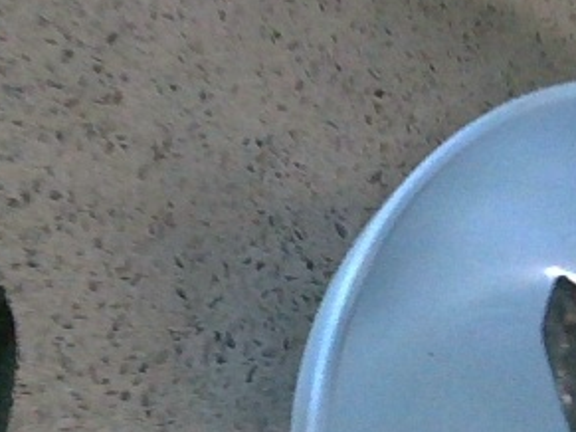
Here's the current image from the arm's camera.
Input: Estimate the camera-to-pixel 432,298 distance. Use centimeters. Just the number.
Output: 17.2
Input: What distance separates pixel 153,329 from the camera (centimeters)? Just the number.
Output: 16.8
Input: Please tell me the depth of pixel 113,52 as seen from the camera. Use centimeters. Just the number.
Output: 17.7
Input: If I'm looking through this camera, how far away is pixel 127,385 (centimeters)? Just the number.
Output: 16.4
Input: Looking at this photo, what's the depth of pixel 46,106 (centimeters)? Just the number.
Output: 16.9
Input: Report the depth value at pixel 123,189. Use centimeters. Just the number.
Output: 17.1
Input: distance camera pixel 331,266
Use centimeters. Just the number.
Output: 18.3
